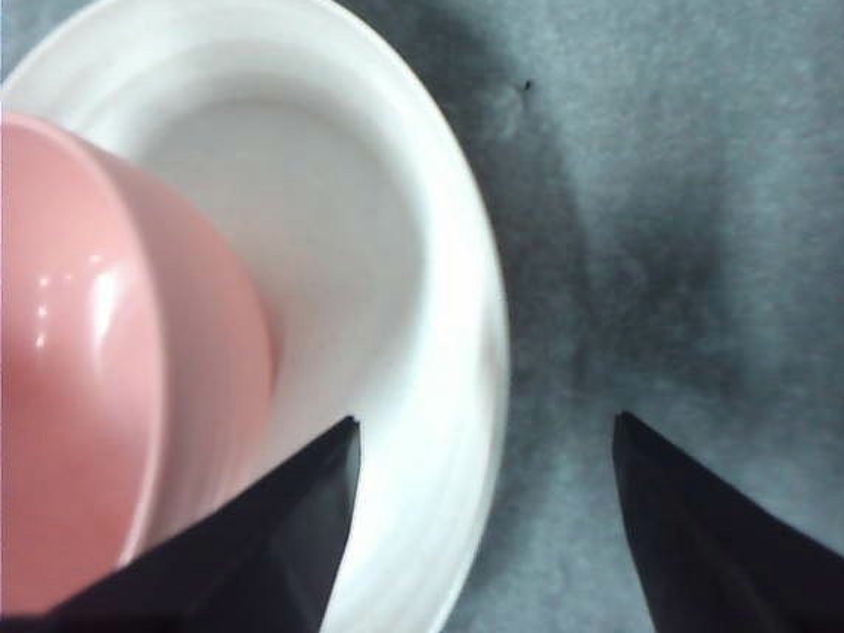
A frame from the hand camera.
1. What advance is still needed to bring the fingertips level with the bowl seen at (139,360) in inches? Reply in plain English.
The gripper's remaining advance to be level with the bowl seen at (139,360) is 2.8in.
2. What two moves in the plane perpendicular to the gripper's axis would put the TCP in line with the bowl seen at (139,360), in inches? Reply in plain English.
In the end effector's frame, pointing the fingers straight at the bowl seen at (139,360) calls for a shift of 4.0in to the left and 0.9in down.
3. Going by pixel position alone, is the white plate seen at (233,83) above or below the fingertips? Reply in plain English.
The white plate seen at (233,83) appears above the fingertips in the image.
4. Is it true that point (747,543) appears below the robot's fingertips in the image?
Yes.
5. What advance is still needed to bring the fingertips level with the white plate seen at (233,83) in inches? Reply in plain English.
The gripper's remaining advance to be level with the white plate is 3.8in.
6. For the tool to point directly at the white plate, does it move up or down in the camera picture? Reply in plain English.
To point straight at the white plate, the robot's hand shifts in its camera picture up.
